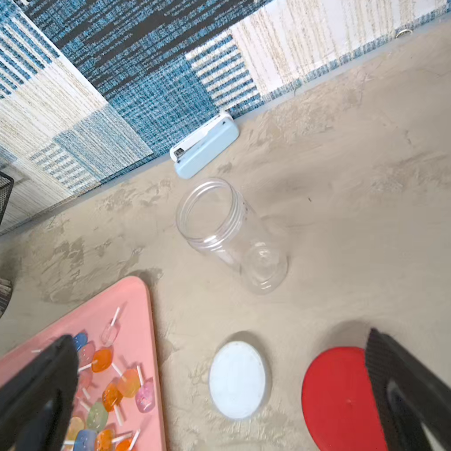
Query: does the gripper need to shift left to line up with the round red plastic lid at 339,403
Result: no
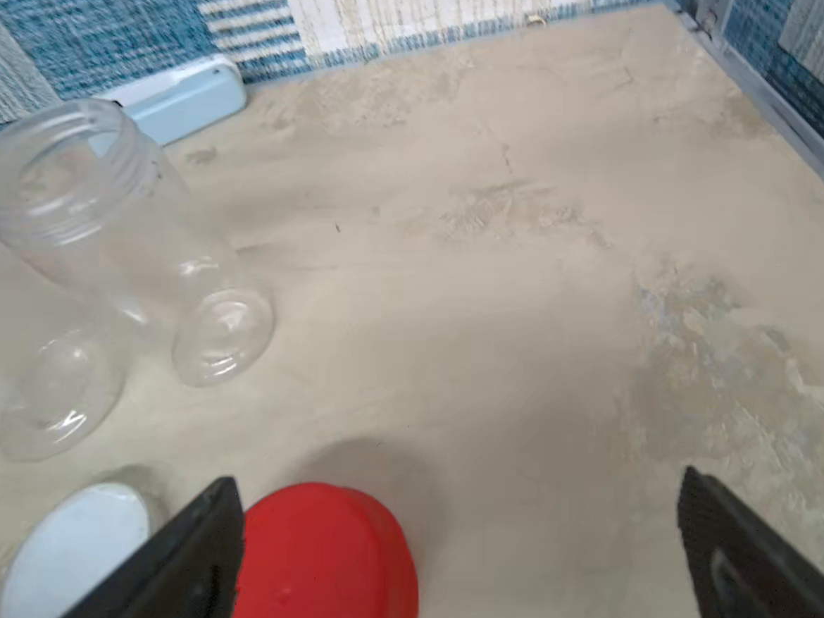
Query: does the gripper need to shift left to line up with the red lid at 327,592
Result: yes
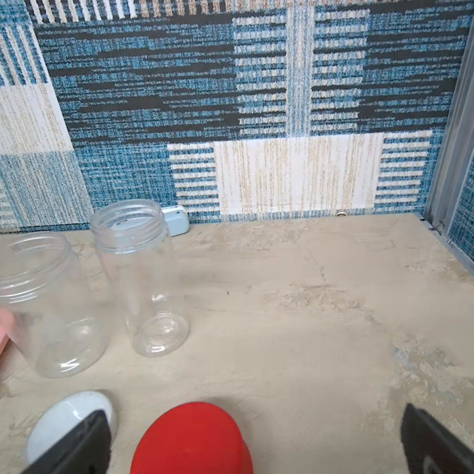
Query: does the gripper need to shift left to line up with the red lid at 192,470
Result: yes
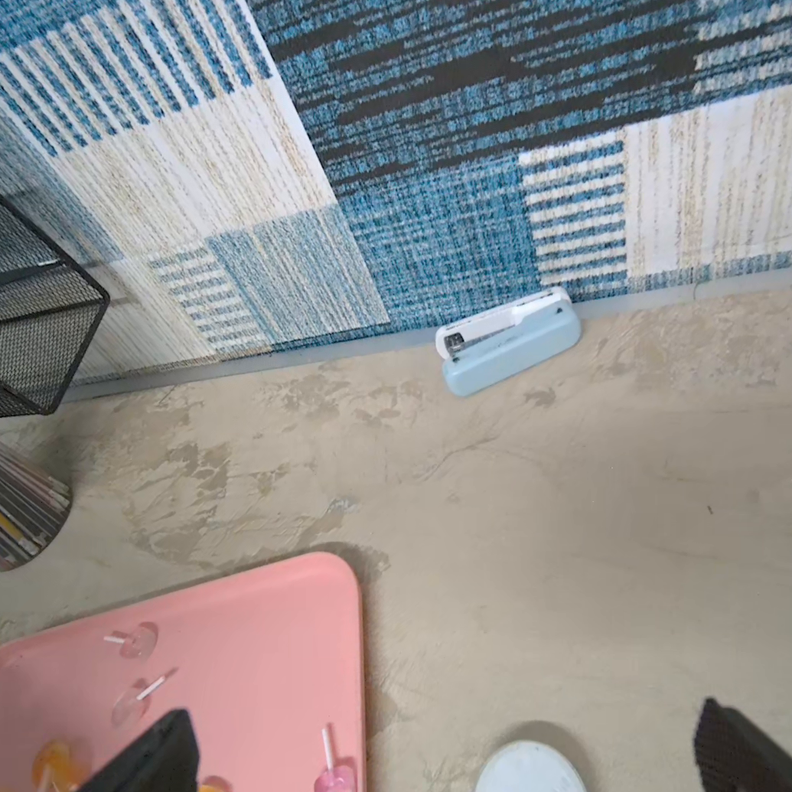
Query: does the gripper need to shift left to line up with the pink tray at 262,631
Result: yes
